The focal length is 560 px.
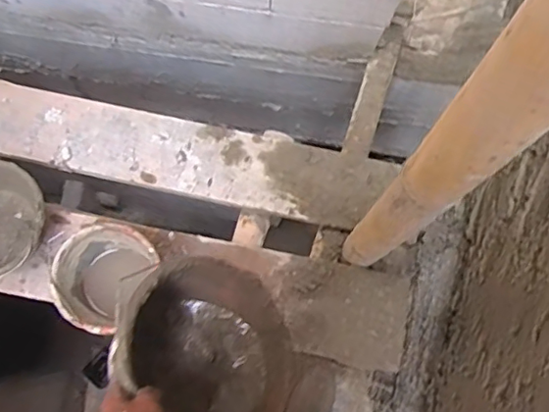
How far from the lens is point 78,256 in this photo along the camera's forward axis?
4.064 feet

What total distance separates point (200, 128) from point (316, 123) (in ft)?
3.161

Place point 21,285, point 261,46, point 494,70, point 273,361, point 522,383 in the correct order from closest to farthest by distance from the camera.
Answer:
point 494,70, point 273,361, point 522,383, point 21,285, point 261,46

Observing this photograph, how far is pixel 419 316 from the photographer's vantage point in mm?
1768

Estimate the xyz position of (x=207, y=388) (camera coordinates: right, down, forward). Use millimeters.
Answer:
(-92, 249, 756)

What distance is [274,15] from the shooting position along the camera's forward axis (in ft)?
4.634

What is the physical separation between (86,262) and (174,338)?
55.1 centimetres

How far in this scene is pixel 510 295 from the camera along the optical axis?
116.2 centimetres

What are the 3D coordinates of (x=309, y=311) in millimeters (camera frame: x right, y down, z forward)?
(83, 252, 1341)

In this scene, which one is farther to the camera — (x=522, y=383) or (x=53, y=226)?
(x=53, y=226)

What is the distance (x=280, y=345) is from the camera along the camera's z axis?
2.487 feet

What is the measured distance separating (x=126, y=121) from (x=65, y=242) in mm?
370

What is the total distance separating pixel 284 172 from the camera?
55.35 inches

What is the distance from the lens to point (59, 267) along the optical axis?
120.2cm

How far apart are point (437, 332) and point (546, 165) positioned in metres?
0.612

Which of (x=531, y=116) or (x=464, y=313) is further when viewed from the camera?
(x=464, y=313)

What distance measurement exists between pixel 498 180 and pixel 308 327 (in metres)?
0.582

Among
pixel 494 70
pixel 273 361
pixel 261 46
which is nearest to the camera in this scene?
pixel 494 70

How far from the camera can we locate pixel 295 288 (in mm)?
1346

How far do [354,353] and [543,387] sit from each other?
0.458m

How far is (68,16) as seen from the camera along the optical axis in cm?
154.9

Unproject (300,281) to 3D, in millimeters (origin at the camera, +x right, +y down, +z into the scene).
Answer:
(62, 181, 1353)
